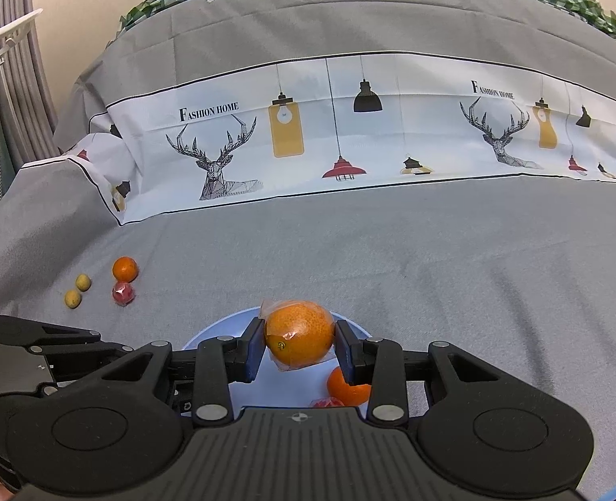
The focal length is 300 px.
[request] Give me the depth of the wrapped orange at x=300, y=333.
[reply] 12 centimetres
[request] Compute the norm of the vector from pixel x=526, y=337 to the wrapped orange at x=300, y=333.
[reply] 26 centimetres
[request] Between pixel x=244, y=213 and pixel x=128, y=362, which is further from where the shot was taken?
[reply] Pixel x=244, y=213
